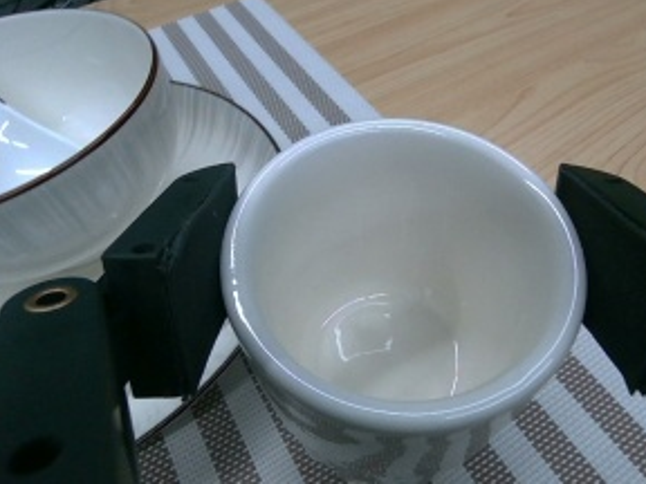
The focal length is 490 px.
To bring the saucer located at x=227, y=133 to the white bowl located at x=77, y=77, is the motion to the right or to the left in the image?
left
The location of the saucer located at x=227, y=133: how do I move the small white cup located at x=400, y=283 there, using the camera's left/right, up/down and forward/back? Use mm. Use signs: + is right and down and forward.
(-72, -56, +84)
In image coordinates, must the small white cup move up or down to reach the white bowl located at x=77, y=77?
up
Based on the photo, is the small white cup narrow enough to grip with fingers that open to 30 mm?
no
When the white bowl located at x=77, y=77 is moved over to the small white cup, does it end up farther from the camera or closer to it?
closer
